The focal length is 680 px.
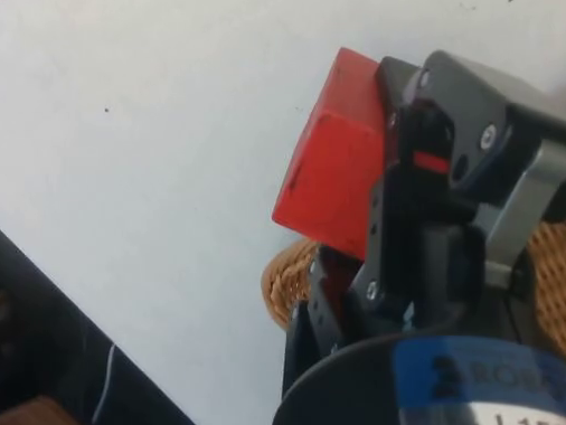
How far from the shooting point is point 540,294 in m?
0.412

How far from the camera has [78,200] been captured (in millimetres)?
501

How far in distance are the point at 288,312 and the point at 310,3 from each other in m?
0.178

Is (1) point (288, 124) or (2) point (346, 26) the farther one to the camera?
(1) point (288, 124)

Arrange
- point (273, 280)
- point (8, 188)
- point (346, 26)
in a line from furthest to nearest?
point (8, 188) → point (273, 280) → point (346, 26)

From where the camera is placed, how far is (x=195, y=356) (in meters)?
0.558

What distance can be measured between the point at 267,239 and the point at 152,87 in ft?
0.409

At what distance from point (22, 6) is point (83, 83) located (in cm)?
5.5

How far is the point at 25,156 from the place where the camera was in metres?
0.493

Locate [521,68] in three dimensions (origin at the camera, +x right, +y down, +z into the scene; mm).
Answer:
(122, -73, 350)

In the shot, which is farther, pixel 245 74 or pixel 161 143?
pixel 161 143

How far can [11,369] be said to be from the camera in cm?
110.9

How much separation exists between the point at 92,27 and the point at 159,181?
0.107 metres

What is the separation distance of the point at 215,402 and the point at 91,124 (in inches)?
10.41

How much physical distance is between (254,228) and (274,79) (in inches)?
4.36

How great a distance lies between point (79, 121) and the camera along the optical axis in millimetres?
460

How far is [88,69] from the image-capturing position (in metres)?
0.434

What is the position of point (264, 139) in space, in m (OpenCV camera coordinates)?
(-0.011, -0.045, 0.422)

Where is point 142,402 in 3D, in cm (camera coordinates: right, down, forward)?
(-27.4, 37.1, 132.6)

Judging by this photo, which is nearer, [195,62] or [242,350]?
[195,62]

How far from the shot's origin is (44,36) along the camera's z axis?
1.415 feet

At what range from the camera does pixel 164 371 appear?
1.910ft

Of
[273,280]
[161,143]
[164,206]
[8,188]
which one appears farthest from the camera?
[8,188]
